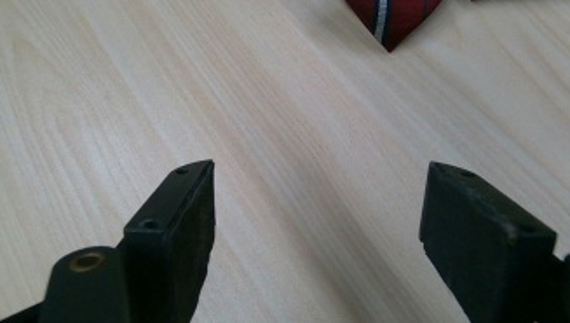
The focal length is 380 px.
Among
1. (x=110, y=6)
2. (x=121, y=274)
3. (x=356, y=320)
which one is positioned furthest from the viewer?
(x=110, y=6)

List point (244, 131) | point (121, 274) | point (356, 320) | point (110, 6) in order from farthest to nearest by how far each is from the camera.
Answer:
point (110, 6), point (244, 131), point (356, 320), point (121, 274)

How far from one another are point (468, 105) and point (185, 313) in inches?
5.49

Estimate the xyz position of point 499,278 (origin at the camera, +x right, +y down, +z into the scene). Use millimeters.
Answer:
(39, 21, 69)

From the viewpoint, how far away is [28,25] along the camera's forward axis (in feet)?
0.652

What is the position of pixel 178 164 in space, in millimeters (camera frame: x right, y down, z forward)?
(-48, 2, 170)

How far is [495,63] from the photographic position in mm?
163

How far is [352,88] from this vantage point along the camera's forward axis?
0.168 metres

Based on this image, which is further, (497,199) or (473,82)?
(473,82)

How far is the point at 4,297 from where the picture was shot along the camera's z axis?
0.545 ft

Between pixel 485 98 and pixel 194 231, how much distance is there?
136 mm

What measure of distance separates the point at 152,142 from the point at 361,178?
3.77 inches

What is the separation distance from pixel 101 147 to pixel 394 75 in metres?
0.138

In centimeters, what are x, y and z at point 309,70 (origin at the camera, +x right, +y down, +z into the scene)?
(1.1, -4.1, 17.3)

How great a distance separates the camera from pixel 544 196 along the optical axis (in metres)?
0.149

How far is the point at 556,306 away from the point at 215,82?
0.495ft

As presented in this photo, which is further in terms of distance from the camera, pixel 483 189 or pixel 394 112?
pixel 394 112

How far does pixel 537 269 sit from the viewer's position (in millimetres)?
67

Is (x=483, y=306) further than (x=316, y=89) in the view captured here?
No

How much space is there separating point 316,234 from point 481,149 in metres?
0.077

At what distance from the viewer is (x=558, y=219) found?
0.146 m

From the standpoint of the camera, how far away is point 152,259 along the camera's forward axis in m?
0.068

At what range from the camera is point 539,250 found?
0.216 ft
